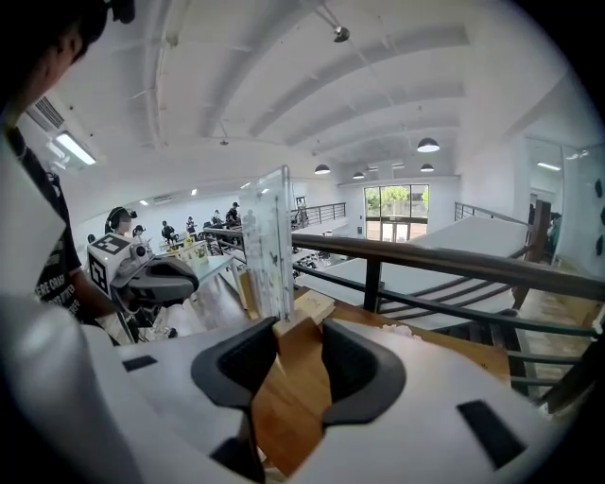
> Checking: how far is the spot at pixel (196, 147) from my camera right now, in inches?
Around 116.8 in.
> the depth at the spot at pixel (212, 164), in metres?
The depth is 3.437 m.
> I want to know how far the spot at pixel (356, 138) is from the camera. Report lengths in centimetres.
Estimated at 410.3 cm.
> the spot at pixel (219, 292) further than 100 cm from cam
yes
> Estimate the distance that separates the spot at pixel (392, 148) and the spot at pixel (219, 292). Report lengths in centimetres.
They're about 702.4 cm apart.
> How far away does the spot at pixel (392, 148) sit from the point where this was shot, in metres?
That's 4.314 m.
